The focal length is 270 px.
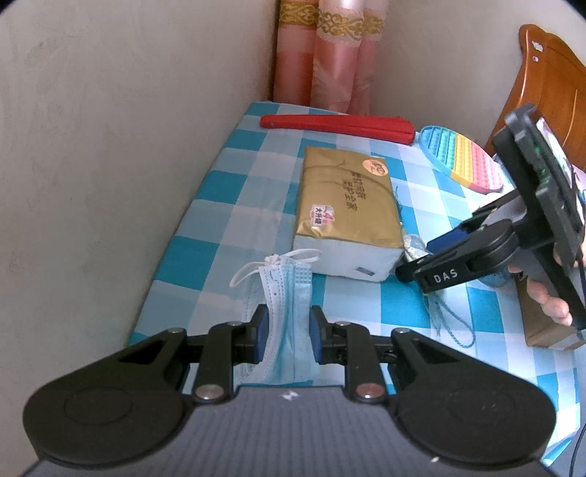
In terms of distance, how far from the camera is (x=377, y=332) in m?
0.233

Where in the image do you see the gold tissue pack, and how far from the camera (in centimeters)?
[346,206], 23.7 centimeters

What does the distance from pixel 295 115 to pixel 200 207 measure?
0.253 m

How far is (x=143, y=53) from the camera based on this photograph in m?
0.142

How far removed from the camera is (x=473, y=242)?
6.34 inches

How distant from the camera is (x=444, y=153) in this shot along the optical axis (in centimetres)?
42.8

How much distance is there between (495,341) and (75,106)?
41.6 centimetres

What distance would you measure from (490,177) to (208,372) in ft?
1.850

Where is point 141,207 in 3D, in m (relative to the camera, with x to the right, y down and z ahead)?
(-0.128, -0.034, 0.208)

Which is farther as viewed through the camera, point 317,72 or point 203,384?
point 317,72

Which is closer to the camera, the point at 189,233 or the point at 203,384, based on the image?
the point at 203,384

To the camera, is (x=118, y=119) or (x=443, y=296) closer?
(x=118, y=119)

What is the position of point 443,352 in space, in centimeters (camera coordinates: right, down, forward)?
(5.1, 3.5, 7.5)

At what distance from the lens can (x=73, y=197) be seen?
123mm

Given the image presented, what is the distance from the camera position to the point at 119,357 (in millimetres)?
69

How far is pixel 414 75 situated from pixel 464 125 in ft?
1.164

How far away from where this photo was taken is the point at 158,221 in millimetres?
243

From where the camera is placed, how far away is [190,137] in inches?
10.72
